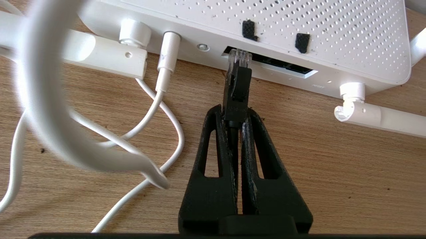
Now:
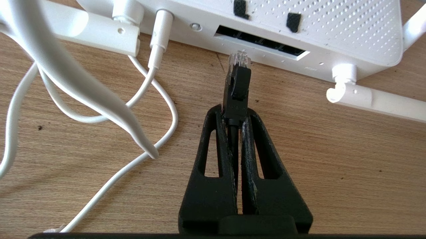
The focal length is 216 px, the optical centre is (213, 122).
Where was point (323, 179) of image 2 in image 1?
[330, 198]
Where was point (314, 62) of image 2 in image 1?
[322, 80]
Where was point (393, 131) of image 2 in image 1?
[400, 148]
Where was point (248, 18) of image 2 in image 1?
[257, 39]
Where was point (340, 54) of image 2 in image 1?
[349, 73]
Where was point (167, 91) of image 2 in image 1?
[173, 111]
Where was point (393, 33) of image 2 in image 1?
[401, 50]
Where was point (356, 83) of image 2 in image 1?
[365, 101]
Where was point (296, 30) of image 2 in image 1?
[305, 51]
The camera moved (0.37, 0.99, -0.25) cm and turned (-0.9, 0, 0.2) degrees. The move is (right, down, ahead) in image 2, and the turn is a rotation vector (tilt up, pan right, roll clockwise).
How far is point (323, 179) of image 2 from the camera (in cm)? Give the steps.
Match in image 1: (330, 198)
Lens distortion: small
With the camera's turn undone = (330, 198) rotated by (0.9, 0, -0.2) degrees = (330, 194)
Disparity in y = 194 − 179 = 15 px
Pixels from centre = 194 − 122 = 72 px
Depth = (focal length × move down − pixels from centre × move ahead) / disparity = (216 × 0.99 − 72 × (-0.25)) / 15 = (213.84 − (-18)) / 15 = 231.84 / 15 = 15.5 cm
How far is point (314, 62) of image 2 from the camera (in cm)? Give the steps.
Match in image 1: (322, 80)
Lens distortion: small
With the camera's turn undone = (322, 80) rotated by (0.9, 0, -0.2) degrees = (322, 76)
Disparity in y = 76 − 62 = 14 px
Pixels from centre = 76 − 122 = -46 px
Depth = (focal length × move down − pixels from centre × move ahead) / disparity = (216 × 0.99 − (-46) × (-0.25)) / 14 = (213.84 − 11.5) / 14 = 202.34 / 14 = 14.5 cm
